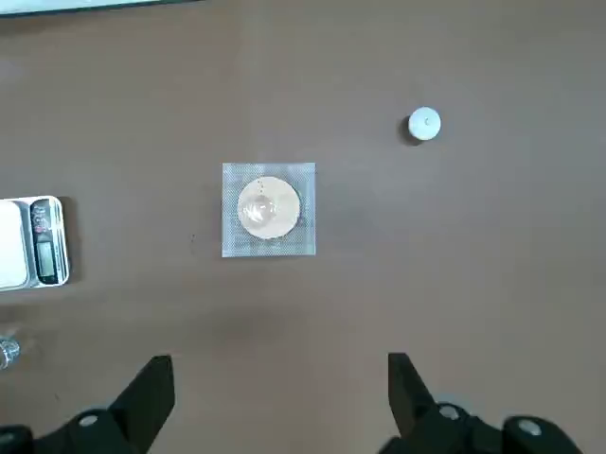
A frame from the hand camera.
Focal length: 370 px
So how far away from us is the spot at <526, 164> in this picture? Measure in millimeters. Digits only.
618
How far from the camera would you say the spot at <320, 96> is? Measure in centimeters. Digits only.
61.3
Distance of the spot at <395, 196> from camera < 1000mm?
yes
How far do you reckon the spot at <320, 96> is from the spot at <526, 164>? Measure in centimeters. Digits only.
36.8
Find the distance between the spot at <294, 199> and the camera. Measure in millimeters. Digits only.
491
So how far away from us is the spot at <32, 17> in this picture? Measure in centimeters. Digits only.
60.6
